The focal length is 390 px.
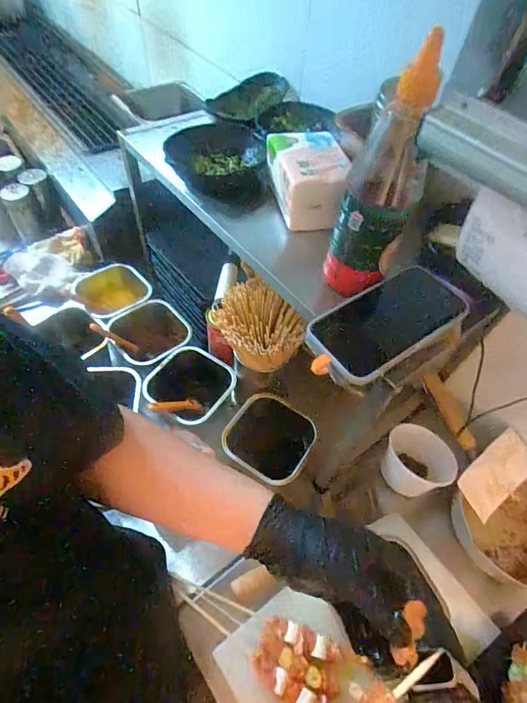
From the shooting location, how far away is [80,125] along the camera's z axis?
34.64 inches

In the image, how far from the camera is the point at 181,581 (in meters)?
0.57

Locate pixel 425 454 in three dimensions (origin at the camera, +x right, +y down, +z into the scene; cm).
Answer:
(27.7, 17.7, 67.4)

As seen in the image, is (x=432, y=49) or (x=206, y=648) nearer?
(x=432, y=49)

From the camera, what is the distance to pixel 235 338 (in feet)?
1.82

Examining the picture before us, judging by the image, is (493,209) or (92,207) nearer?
(493,209)

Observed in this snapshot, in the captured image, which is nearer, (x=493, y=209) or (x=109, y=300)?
(x=493, y=209)

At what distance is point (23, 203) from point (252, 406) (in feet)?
2.28

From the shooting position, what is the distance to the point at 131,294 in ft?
2.70

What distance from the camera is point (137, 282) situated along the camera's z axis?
0.81 metres

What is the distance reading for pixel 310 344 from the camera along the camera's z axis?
39.5 centimetres

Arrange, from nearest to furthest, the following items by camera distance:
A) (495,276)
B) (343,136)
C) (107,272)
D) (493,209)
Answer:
(493,209) → (495,276) → (343,136) → (107,272)

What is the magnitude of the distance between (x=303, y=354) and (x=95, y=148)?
2.212 ft

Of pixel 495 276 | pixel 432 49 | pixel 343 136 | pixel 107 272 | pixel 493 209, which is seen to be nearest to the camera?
pixel 493 209

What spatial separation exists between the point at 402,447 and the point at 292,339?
0.984 feet

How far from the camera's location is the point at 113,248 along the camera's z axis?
86.9 centimetres

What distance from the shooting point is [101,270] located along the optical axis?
0.83 metres

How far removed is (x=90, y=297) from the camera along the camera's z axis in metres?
0.85

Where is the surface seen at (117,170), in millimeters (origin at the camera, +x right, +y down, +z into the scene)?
(-286, -356, 771)

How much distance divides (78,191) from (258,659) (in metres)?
0.90

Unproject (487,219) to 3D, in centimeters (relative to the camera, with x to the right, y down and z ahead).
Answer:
(13.4, -7.9, 23.4)

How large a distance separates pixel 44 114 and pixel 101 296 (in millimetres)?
482
